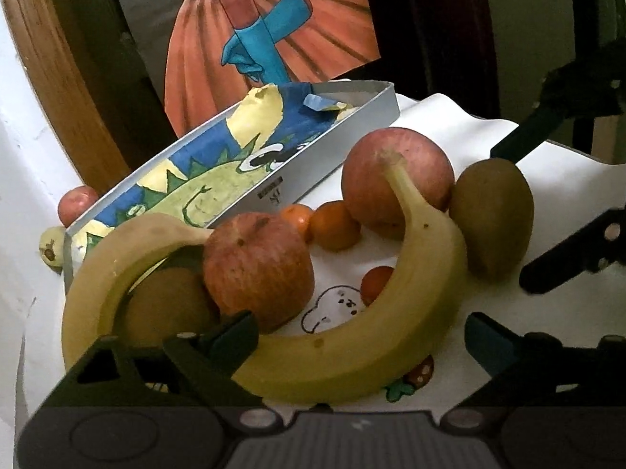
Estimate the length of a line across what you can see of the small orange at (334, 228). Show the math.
Actual size: about 3.3 cm
Opposite edges: (318, 207), (348, 247)
Size in pixels = sqrt((348 - 318)^2 + (247 - 207)^2) = 50 px
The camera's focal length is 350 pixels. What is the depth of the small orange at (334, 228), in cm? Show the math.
Depth = focal length * actual size / size in pixels = 350 * 3.3 / 50 = 23.1 cm
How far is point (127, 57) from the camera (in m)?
0.538
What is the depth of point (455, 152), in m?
0.292
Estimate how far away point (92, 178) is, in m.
0.426
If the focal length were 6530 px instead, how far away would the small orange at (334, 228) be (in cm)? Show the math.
Depth = focal length * actual size / size in pixels = 6530 * 3.3 / 50 = 431.0 cm
